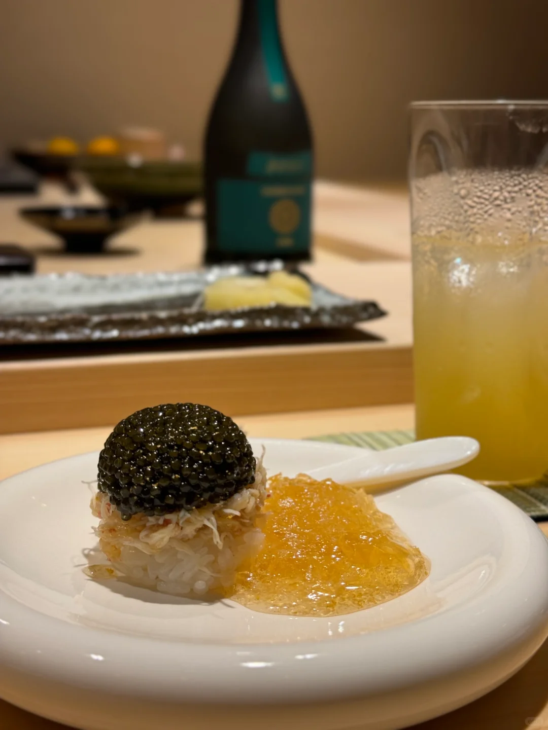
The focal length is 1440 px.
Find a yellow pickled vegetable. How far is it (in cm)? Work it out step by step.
Position in the image: (258, 292)
Edges: (204, 295), (310, 288)
Size in pixels = sqrt((310 - 204)**2 + (295 - 288)**2) = 106 px
Physical size ~ 5.8 cm
Depth = focal length * physical size / size in pixels = 1440 * 5.8 / 106 = 78.8 cm
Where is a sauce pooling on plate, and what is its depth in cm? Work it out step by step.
Position in the image: (326, 552)
Edges: (241, 566), (419, 551)
Size in pixels = sqrt((419 - 241)**2 + (566 - 551)**2) = 179 px
Physical size ~ 6.2 cm
Depth = focal length * physical size / size in pixels = 1440 * 6.2 / 179 = 49.9 cm
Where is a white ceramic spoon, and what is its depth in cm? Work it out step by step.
Position in the image: (400, 464)
Edges: (310, 475), (478, 447)
Size in pixels = sqrt((478 - 310)**2 + (475 - 447)**2) = 170 px
Physical size ~ 6.5 cm
Depth = focal length * physical size / size in pixels = 1440 * 6.5 / 170 = 55.1 cm
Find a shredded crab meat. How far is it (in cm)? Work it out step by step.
Position in the image: (187, 532)
Edges: (100, 541), (258, 525)
Size in pixels = sqrt((258 - 100)**2 + (541 - 525)**2) = 159 px
Physical size ~ 5.4 cm
Depth = focal length * physical size / size in pixels = 1440 * 5.4 / 159 = 48.9 cm
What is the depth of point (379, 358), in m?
0.729
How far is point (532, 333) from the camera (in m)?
0.594
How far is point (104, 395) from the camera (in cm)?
69.4
